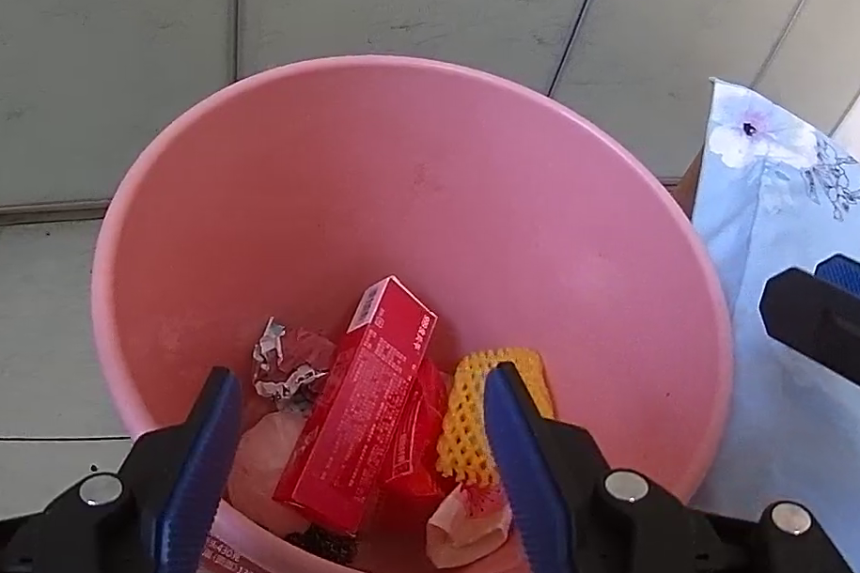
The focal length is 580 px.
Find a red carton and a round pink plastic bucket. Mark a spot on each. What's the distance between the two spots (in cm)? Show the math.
Red carton: at (332, 471), depth: about 25.7 cm
Round pink plastic bucket: at (311, 182), depth: about 28.5 cm
Offset across the image: about 13.8 cm
Depth offset = 28.5 - 25.7 = 2.8 cm
Straight-line distance = sqrt(offset across the image^2 + depth offset^2) = sqrt(13.8^2 + 2.8^2) = 14.1 cm
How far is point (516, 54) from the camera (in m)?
0.664
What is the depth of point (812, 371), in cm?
18.6
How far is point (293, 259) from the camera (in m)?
0.315
